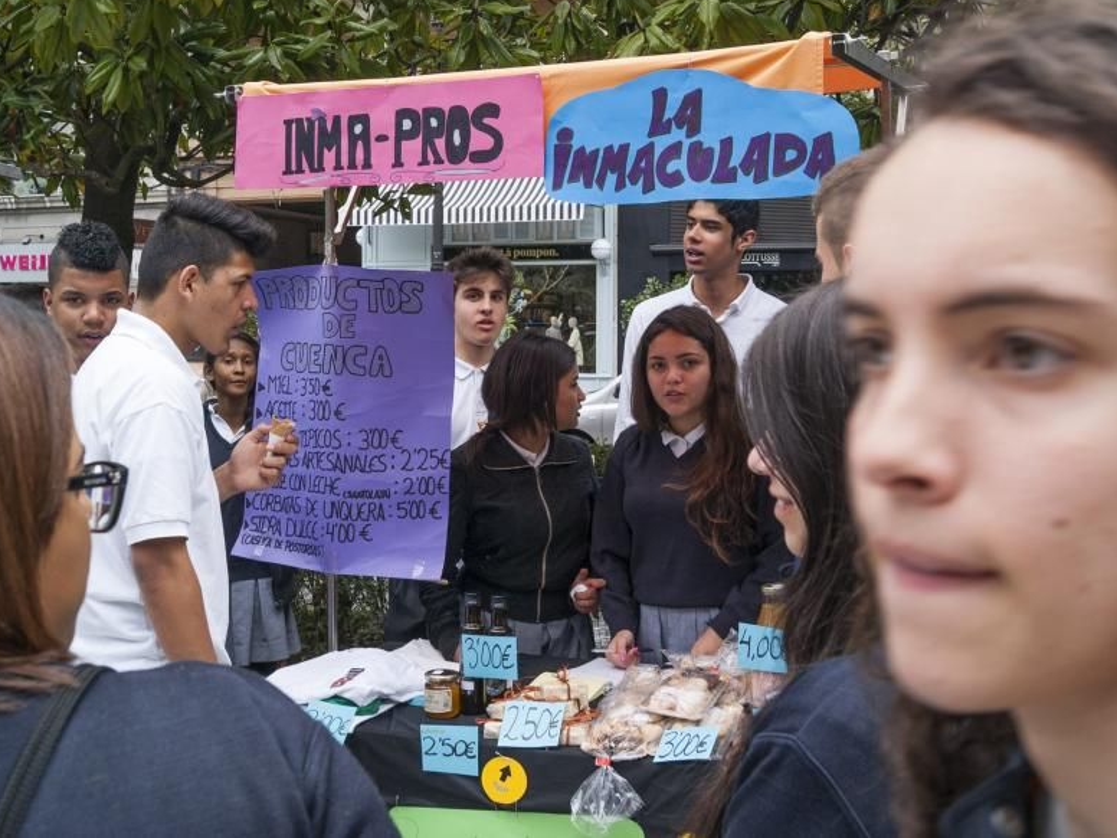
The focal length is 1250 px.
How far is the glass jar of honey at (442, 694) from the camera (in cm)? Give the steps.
Opposite edges: (442, 669), (443, 720)
True size ≈ 14.7 cm
Size in the image = √((443 - 442)² + (720 - 669)²) = 51 px
Depth = focal length · true size / size in the image = 1250 · 14.7 / 51 = 360.3 cm
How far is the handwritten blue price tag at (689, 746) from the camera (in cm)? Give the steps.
Opposite edges: (657, 745), (716, 743)
True size ≈ 15.2 cm
Size in the image = √((716 - 657)² + (745 - 743)²) = 59 px
Depth = focal length · true size / size in the image = 1250 · 15.2 / 59 = 322.0 cm
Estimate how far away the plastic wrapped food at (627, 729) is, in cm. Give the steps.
Opposite edges: (584, 734), (662, 734)
True size ≈ 20.8 cm
Size in the image = 662 - 584 = 78 px
Depth = focal length · true size / size in the image = 1250 · 20.8 / 78 = 333.3 cm
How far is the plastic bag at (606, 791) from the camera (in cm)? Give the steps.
Opposite edges: (596, 758), (638, 811)
True size ≈ 17.6 cm
Size in the image = √((638 - 596)² + (811 - 758)²) = 68 px
Depth = focal length · true size / size in the image = 1250 · 17.6 / 68 = 323.5 cm
